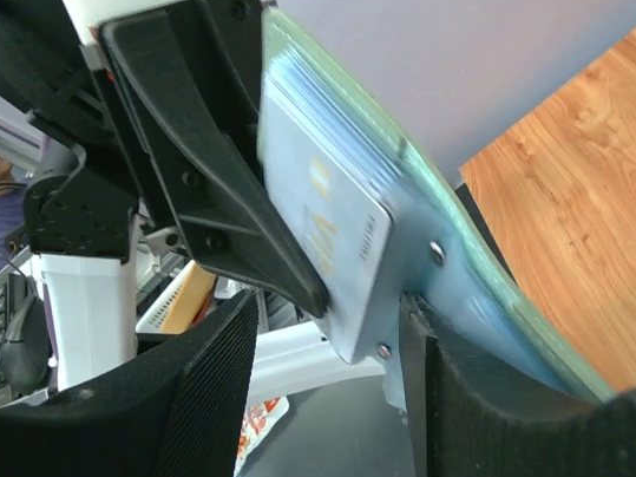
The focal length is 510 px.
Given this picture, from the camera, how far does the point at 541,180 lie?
0.597 metres

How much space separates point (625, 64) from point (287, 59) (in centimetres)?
60.2

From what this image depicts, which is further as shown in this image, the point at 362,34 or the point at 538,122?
the point at 538,122

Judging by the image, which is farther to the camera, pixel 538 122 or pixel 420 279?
pixel 538 122

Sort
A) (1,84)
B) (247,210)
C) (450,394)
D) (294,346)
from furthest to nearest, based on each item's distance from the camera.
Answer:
(294,346)
(1,84)
(247,210)
(450,394)

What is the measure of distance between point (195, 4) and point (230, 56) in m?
0.023

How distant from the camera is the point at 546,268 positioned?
539 millimetres

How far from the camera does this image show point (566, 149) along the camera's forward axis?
0.587m

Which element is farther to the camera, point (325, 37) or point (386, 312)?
point (325, 37)

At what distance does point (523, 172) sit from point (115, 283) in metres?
0.495

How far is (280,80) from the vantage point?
0.137 meters

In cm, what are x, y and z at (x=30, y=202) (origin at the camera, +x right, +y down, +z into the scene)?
(-16.1, -2.0, 29.3)

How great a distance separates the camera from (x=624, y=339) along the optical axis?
17.59 inches

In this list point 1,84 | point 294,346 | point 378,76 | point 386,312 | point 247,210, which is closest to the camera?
point 386,312

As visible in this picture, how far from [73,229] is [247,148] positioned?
0.542 ft

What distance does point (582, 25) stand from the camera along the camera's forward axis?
611mm

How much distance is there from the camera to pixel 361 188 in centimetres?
12.2

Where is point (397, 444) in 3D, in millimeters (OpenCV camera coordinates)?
(92, 238, 583)

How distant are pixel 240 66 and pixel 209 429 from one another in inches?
5.38

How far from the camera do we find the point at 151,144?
0.642 feet

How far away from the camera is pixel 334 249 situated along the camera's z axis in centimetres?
15.0

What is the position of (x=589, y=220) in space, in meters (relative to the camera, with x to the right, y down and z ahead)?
(0.292, -0.020, 0.526)

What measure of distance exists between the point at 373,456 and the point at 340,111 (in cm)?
55.8
